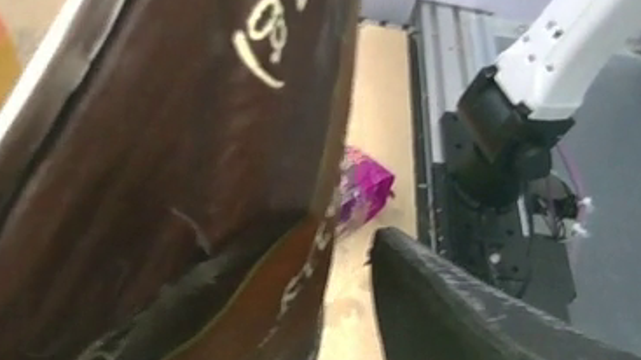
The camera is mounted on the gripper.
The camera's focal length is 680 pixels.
Looking at the image, how far left or right of the fingertips is the brown bag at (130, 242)? I need it in cm. Return JSON. Use signs: + is right.
=> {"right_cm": -0.3}
What's the camera depth reading for the brown bag? I need it in cm. Return JSON.
=> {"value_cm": 7.3}
